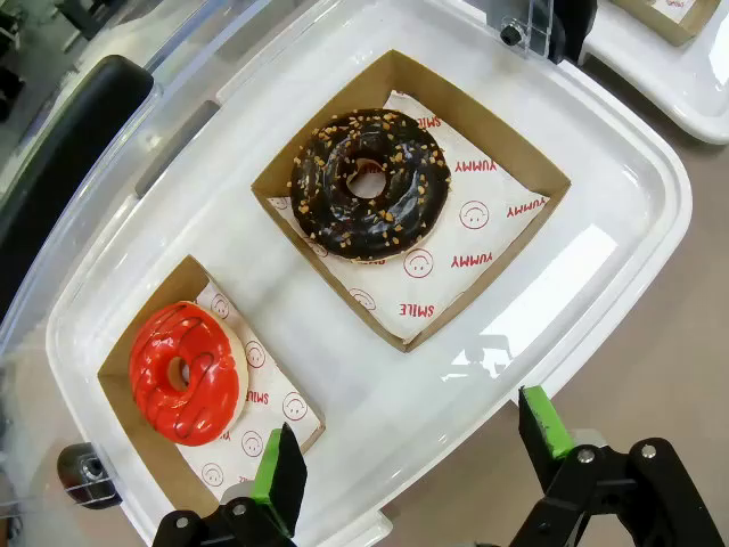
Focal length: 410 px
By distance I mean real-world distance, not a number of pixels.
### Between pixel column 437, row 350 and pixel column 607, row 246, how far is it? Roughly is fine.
12 cm.

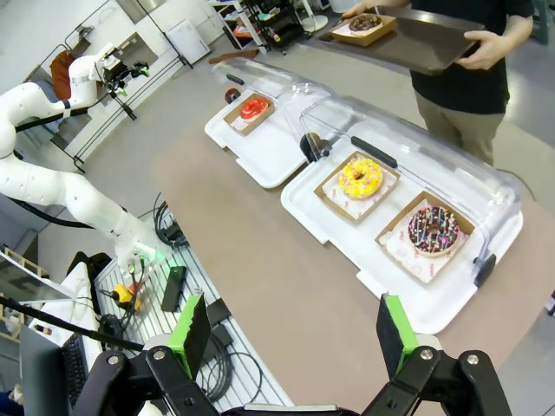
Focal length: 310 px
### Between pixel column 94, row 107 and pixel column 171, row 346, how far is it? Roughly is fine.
431 cm.

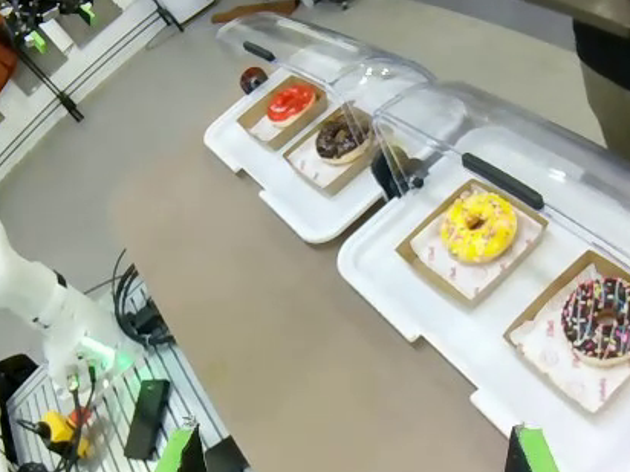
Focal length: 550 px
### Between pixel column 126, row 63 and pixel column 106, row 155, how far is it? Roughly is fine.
116 cm.

